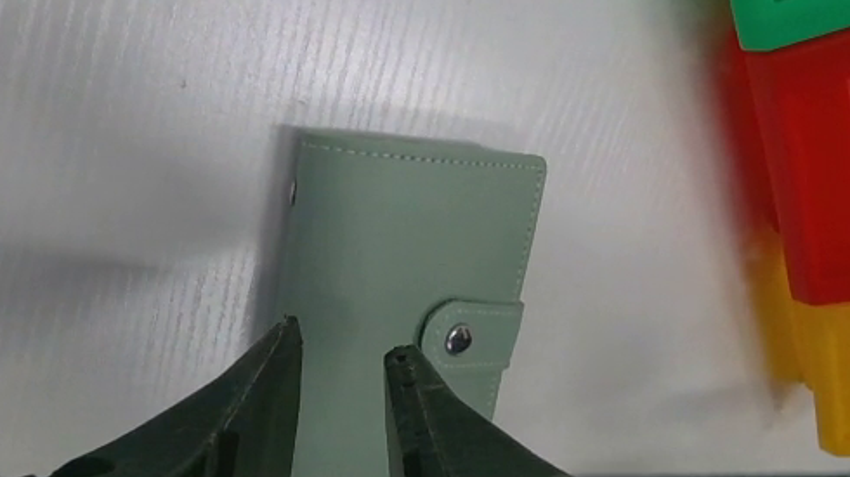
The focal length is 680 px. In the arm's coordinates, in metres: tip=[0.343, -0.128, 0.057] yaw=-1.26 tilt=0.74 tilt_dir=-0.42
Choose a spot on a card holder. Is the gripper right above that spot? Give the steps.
Card holder: pixel (408, 240)
Spot straight below the gripper: (278, 312)
Offset right in the image: about 0.035 m
Offset up in the image: about 0.016 m
Image right, in the arm's axes = (cos(yaw), sin(yaw)) = (cos(-1.26), sin(-1.26)) = (0.306, -0.952)
Image up, in the arm's axes = (-sin(yaw), cos(yaw)) = (0.952, 0.306)
Move = offset right * image right + offset up * image up = 0.035 * (0.306, -0.952) + 0.016 * (0.952, 0.306) = (0.026, -0.028) m
Goal = tip + move = (0.343, -0.128) + (0.026, -0.028) = (0.369, -0.156) m
Distance to move = sqrt(0.026^2 + (-0.028)^2) = 0.038 m
Lined up (within 0.02 m)? 0.038 >= 0.02, so no
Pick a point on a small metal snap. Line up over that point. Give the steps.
Small metal snap: pixel (458, 340)
Spot straight below the gripper: (278, 312)
Offset right in the image: about 0.050 m
Offset up in the image: about -0.016 m
Image right, in the arm's axes = (cos(yaw), sin(yaw)) = (cos(-1.26), sin(-1.26)) = (0.306, -0.952)
Image up, in the arm's axes = (-sin(yaw), cos(yaw)) = (0.952, 0.306)
Move = offset right * image right + offset up * image up = 0.050 * (0.306, -0.952) + (-0.016) * (0.952, 0.306) = (0.000, -0.052) m
Goal = tip + move = (0.343, -0.128) + (0.000, -0.052) = (0.343, -0.180) m
Distance to move = sqrt(0.000^2 + (-0.052)^2) = 0.052 m
Lined up before moving (within 0.02 m)? 0.052 >= 0.02, so no
